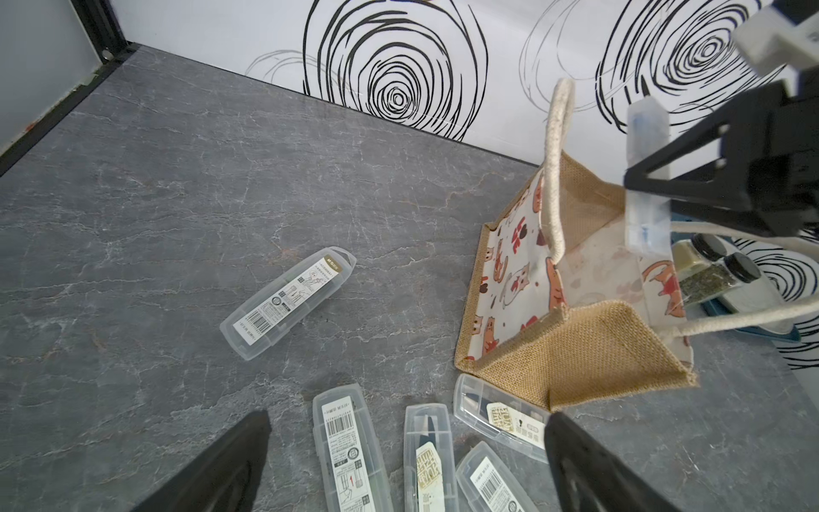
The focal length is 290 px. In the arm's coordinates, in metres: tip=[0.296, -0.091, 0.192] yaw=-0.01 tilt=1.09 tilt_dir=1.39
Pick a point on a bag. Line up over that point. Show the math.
Bag: at (559, 363)
Spot straight below the gripper: (340, 447)
Gap right in the image ≈ 0.209 m
Gap up in the image ≈ 0.070 m
Image right, in the arm's axes = (cos(yaw), sin(yaw)) = (cos(-0.01), sin(-0.01)) = (1.000, -0.010)
Image up, in the arm's axes = (-sin(yaw), cos(yaw)) = (0.010, 1.000)
Move = gap right · image right + gap up · image up = 0.209 · (1.000, -0.010) + 0.070 · (0.010, 1.000) = (0.210, 0.068) m
New position = tip + move = (0.296, -0.091) + (0.210, 0.068) = (0.506, -0.023) m
Distance to move = √(0.210² + 0.068²) = 0.221 m
Lined up to begin with (within 0.02 m)? 0.221 ≥ 0.02, so no
